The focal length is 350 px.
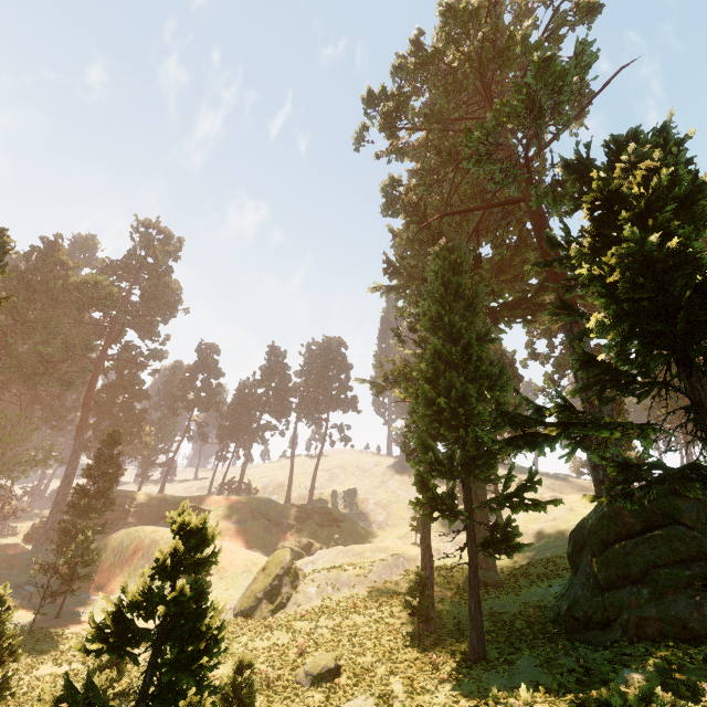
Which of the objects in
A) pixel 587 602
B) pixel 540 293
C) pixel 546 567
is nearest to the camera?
pixel 587 602

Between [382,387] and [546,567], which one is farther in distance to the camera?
[382,387]

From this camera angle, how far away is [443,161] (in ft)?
108

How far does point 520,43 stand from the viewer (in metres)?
20.1

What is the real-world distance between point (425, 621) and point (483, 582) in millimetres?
9192

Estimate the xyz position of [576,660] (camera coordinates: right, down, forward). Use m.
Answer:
(8.01, 11.04, 12.73)

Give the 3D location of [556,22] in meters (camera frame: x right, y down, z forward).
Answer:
(13.78, -22.49, 24.03)

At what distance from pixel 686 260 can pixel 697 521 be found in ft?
39.0

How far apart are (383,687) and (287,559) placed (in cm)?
1795

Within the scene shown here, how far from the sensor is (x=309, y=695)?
52.4 feet

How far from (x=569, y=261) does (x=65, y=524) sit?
46.2 metres

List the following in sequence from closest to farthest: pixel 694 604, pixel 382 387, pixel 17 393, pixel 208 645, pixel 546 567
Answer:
pixel 208 645 → pixel 694 604 → pixel 546 567 → pixel 382 387 → pixel 17 393

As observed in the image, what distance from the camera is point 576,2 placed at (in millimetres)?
23828

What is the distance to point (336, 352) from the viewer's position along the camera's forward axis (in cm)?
7775

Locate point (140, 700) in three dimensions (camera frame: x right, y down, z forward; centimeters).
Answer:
(-383, 627, 638)

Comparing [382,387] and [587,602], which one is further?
[382,387]

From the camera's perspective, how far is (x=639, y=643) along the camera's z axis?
43.5 ft

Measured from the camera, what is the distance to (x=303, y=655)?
19750 millimetres

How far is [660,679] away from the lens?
28.6 feet

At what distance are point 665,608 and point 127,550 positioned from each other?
159 feet

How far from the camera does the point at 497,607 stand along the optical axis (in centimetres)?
2339

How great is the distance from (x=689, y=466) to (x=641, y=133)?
11.3 metres

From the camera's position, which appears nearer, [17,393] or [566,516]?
[566,516]
